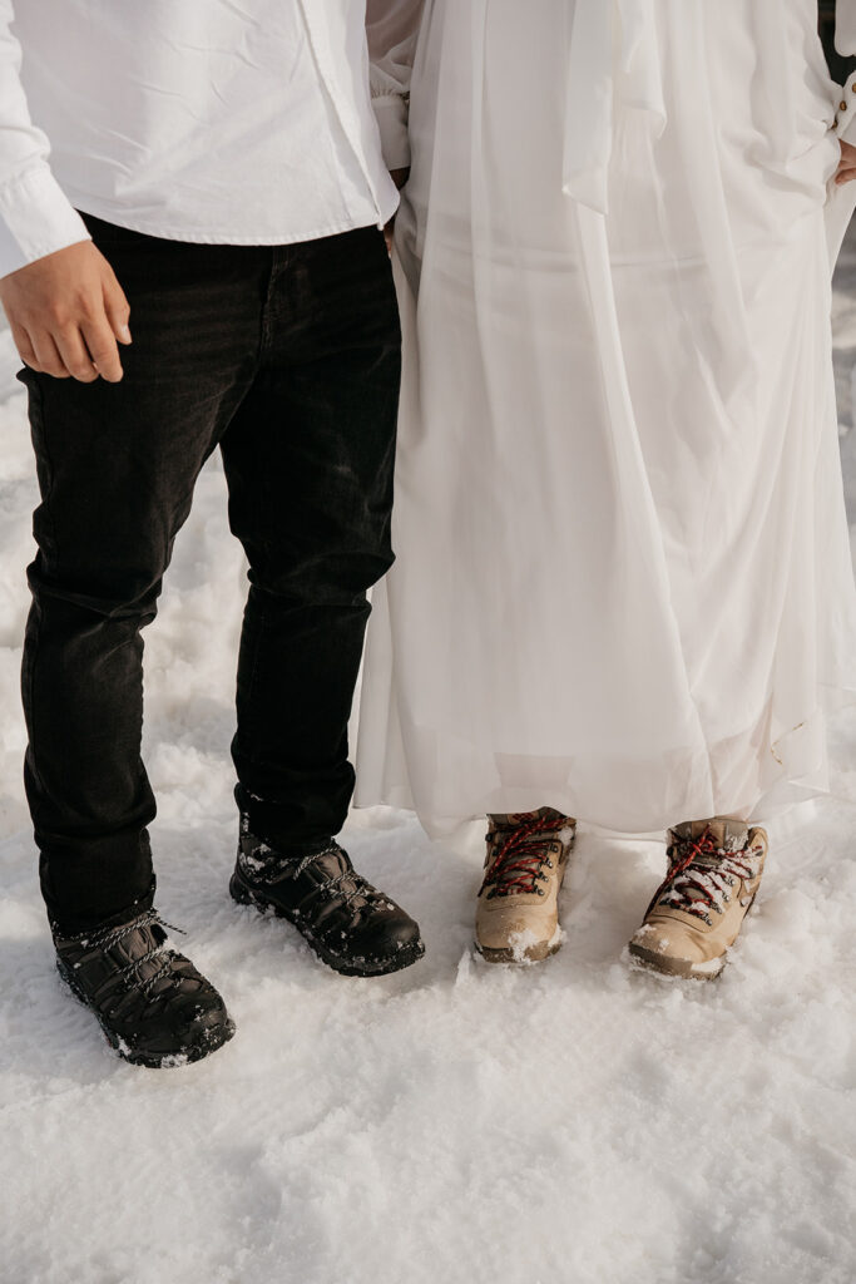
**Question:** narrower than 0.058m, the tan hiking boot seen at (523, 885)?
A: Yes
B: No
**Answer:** B

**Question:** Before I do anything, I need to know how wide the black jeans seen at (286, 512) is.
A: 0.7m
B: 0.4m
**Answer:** B

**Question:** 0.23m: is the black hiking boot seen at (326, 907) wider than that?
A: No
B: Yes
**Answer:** A

